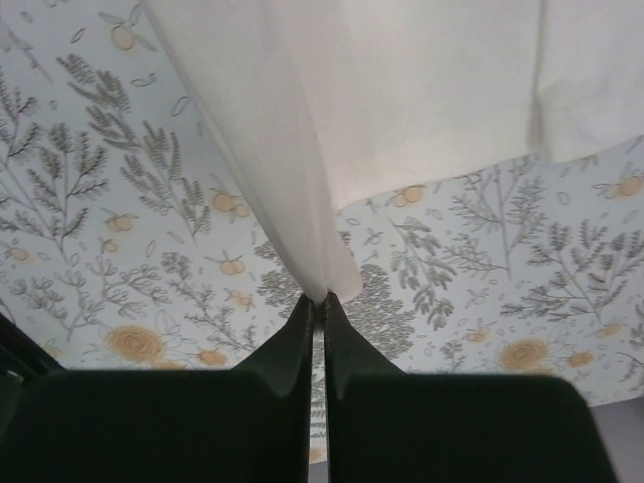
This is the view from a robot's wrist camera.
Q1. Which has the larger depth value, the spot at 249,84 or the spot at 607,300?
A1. spot at 607,300

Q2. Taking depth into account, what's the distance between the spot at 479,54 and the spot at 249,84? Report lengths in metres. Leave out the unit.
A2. 0.108

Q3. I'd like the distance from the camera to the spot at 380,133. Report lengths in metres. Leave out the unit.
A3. 0.201

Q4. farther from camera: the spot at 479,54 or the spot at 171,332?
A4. spot at 171,332

